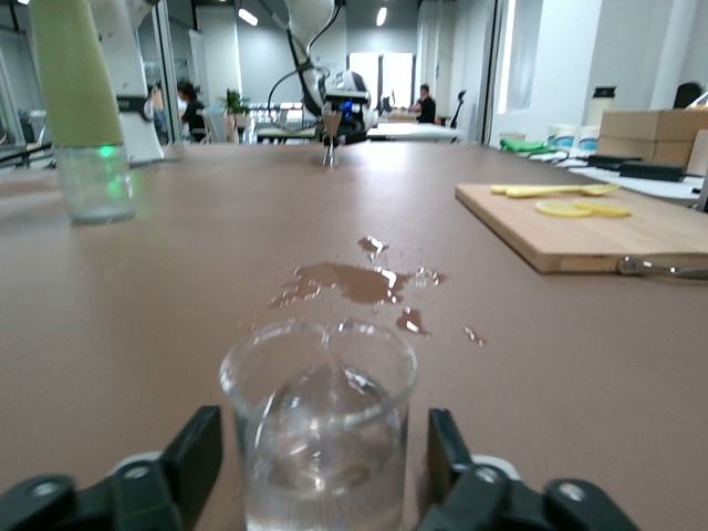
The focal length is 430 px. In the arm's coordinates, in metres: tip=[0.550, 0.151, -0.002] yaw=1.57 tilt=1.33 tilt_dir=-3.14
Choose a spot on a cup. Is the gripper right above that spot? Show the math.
Cup: pixel (318, 393)
Going straight down, the gripper lands at: (328, 423)
Error right in the image ≈ -0.003 m
Error up in the image ≈ -0.006 m (measured in the arm's xy plane; from this camera angle, the point appears above the landing spot)
Image right, in the arm's axes = (cos(yaw), sin(yaw)) = (cos(1.57), sin(1.57)) = (0.001, 1.000)
Image up, in the arm's axes = (-sin(yaw), cos(yaw)) = (-1.000, 0.001)
Move = error right · image right + error up · image up = -0.003 · (0.001, 1.000) + (-0.006) · (-1.000, 0.001) = (0.006, -0.003) m
New position = tip + move = (0.550, 0.151) + (0.006, -0.003) = (0.556, 0.148) m
Length of the move = √(0.006² + (-0.003)²) = 0.007 m
Lined up (within 0.02 m)? 0.007 < 0.02, so yes
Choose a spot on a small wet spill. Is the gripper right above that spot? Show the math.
Small wet spill: pixel (409, 321)
Going straight down, the gripper lands at: (328, 423)
Error right in the image ≈ 0.043 m
Error up in the image ≈ 0.100 m
Image right, in the arm's axes = (cos(yaw), sin(yaw)) = (cos(1.57), sin(1.57)) = (0.001, 1.000)
Image up, in the arm's axes = (-sin(yaw), cos(yaw)) = (-1.000, 0.001)
Move = error right · image right + error up · image up = 0.043 · (0.001, 1.000) + 0.100 · (-1.000, 0.001) = (-0.100, 0.043) m
New position = tip + move = (0.550, 0.151) + (-0.100, 0.043) = (0.450, 0.194) m
Length of the move = √((-0.100)² + 0.043²) = 0.109 m
Lined up (within 0.02 m)? 0.109 ≥ 0.02, so no
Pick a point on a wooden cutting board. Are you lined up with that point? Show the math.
Wooden cutting board: pixel (667, 232)
Going straight down, the gripper lands at: (328, 423)
Error right in the image ≈ 0.297 m
Error up in the image ≈ 0.240 m
Image right, in the arm's axes = (cos(yaw), sin(yaw)) = (cos(1.57), sin(1.57)) = (0.001, 1.000)
Image up, in the arm's axes = (-sin(yaw), cos(yaw)) = (-1.000, 0.001)
Move = error right · image right + error up · image up = 0.297 · (0.001, 1.000) + 0.240 · (-1.000, 0.001) = (-0.240, 0.297) m
New position = tip + move = (0.550, 0.151) + (-0.240, 0.297) = (0.310, 0.448) m
Length of the move = √((-0.240)² + 0.297²) = 0.382 m
Lined up (within 0.02 m)? 0.382 ≥ 0.02, so no
